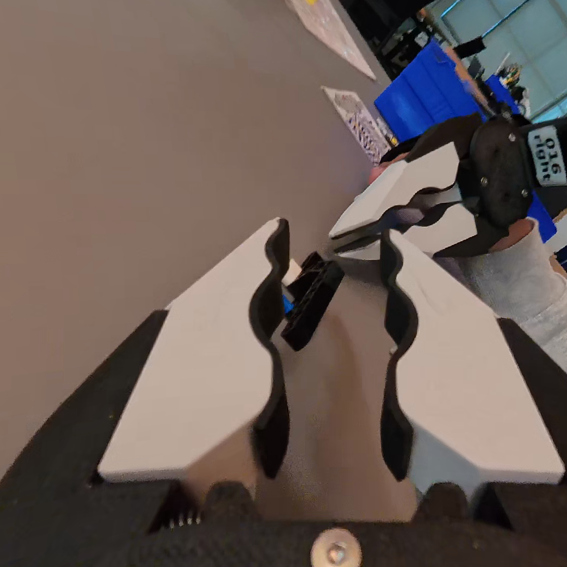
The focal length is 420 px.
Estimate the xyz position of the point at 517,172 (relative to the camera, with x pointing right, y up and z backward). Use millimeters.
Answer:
(166, 79, -270)

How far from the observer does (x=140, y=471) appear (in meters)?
0.07

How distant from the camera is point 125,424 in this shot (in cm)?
7.5

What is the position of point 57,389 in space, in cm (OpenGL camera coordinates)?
(-5.9, -2.8, -12.5)

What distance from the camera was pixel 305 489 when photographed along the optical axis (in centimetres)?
16.3

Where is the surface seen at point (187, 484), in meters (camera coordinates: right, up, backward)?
(-0.013, -0.030, -0.066)

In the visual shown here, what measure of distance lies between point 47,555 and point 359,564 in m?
0.04

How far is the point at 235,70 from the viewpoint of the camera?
0.30 m

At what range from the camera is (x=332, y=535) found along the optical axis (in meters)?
0.05

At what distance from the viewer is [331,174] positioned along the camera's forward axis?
1.074 ft

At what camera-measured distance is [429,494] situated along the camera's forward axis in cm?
5.9

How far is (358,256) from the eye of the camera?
243 millimetres

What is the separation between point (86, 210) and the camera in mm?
159
